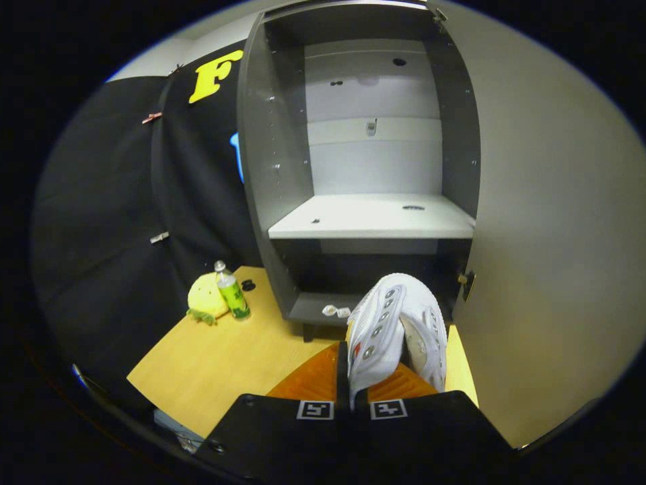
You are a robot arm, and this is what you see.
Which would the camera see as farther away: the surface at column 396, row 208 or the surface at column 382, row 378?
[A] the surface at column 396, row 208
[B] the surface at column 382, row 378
[A] the surface at column 396, row 208
